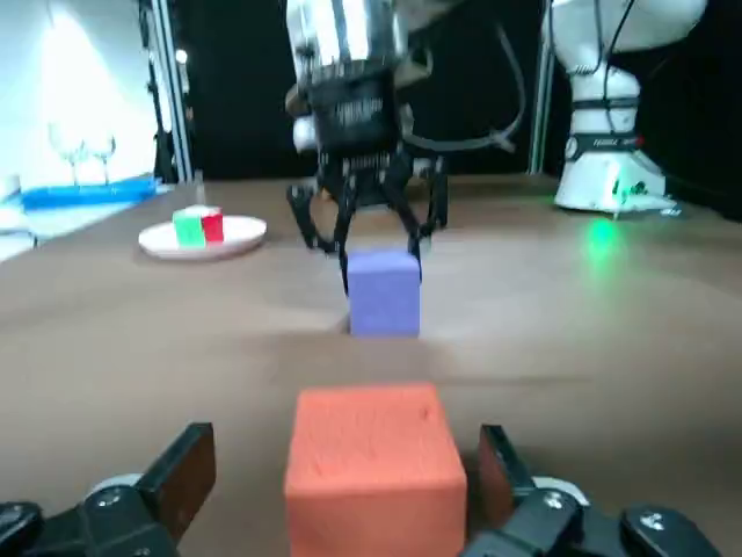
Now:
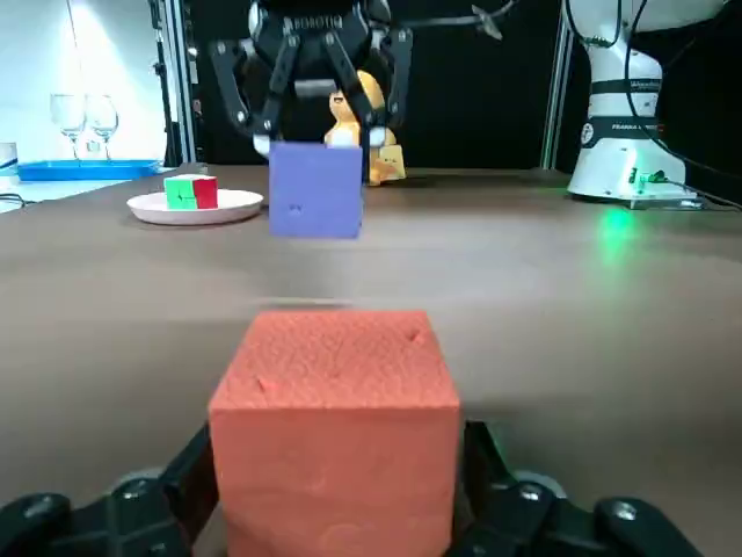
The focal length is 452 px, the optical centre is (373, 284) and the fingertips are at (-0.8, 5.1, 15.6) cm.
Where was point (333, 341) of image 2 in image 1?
[365, 423]
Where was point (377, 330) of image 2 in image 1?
[397, 410]
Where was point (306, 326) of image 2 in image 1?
[342, 409]
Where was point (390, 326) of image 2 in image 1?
[407, 405]
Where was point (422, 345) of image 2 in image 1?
[433, 423]
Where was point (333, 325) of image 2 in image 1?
[362, 407]
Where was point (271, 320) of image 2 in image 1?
[314, 404]
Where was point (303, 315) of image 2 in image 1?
[337, 396]
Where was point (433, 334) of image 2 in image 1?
[440, 411]
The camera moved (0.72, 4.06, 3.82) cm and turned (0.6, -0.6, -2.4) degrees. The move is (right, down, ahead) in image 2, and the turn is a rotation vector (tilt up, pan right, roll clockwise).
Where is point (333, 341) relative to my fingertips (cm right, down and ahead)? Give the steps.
Same point in image 1: (365, 423)
Lens distortion: small
Corrected for the turn = (365, 423) rotated by (-0.6, 0.6, 2.4) degrees = (364, 428)
Disparity in y = 428 - 341 = 87 px
Pixels from centre = 428 - 284 = 144 px
Depth = (focal length × move down - pixels from centre × move ahead) / disparity = (452 × 4.06 - 144 × 3.82) / 87 = (1835.12 - 550.08) / 87 = 1285.04 / 87 = 14.8 cm
Right of the camera = (x - centre x) × depth / focal length = (333 - 373) × 14.8 / 452 = -1.3 cm
Down from the camera = (y - centre y) × depth / focal length = (341 - 284) × 14.8 / 452 = 1.9 cm
Offset = (right, down, depth) - fingertips = (-1.3, 1.9, 14.8) - (-0.8, 5.1, 15.6) = (-0.5, -3.2, -0.8) cm
If I closed now, would that point be between the fingertips? no
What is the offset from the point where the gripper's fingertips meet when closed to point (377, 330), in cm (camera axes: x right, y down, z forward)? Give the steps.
Same point in image 1: (397, 410)
Lens distortion: small
Corrected for the turn = (397, 410) rotated by (-0.6, 0.6, 2.4) degrees = (396, 416)
Disparity in y = 416 - 330 = 86 px
Pixels from centre = 416 - 284 = 132 px
Depth = (focal length × move down - pixels from centre × move ahead) / disparity = (452 × 4.06 - 132 × 3.82) / 86 = (1835.12 - 504.24) / 86 = 1330.88 / 86 = 15.5 cm
Right of the camera = (x - centre x) × depth / focal length = (377 - 373) × 15.5 / 452 = 0.1 cm
Down from the camera = (y - centre y) × depth / focal length = (330 - 284) × 15.5 / 452 = 1.6 cm
Offset = (right, down, depth) - fingertips = (0.1, 1.6, 15.5) - (-0.8, 5.1, 15.6) = (0.9, -3.5, -0.1) cm
If I closed now, would that point be between the fingertips? no
